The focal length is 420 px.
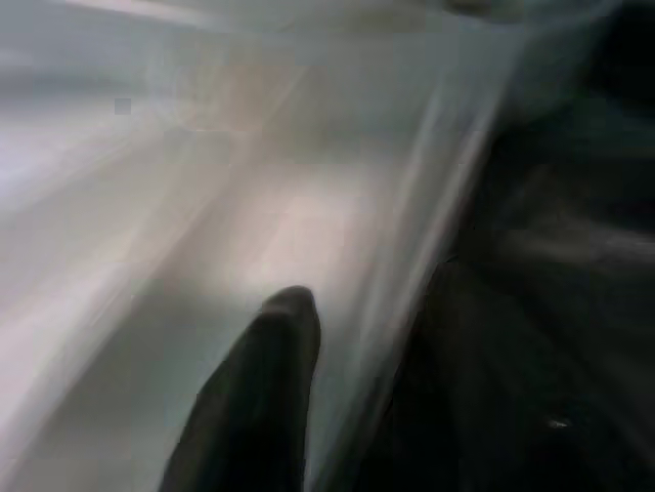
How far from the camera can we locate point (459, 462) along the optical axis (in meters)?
0.070

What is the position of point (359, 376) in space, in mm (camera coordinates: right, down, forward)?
(6, 30, 94)

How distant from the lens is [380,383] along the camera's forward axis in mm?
92

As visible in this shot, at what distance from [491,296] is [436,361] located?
0.018m

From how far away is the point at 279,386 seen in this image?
6.5 cm

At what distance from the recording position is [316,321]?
0.305 feet

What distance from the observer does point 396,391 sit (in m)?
0.090

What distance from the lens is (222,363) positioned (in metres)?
0.072

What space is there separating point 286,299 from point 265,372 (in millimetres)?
23

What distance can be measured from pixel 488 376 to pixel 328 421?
3.9 centimetres

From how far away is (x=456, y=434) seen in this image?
73mm

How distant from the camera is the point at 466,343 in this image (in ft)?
0.252

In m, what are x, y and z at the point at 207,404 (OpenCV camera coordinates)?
(-0.020, 0.025, 0.064)

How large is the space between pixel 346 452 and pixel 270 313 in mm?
36

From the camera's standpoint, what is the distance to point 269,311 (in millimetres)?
81

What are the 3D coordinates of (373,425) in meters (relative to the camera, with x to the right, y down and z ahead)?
(0.009, 0.039, 0.089)
